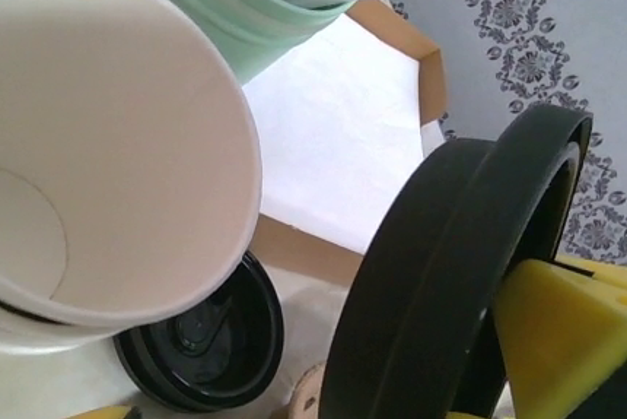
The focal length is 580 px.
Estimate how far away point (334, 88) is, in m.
0.40
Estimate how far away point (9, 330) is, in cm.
12.9
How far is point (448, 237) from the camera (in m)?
0.08
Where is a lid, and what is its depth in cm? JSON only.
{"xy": [206, 361], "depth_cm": 28.6}
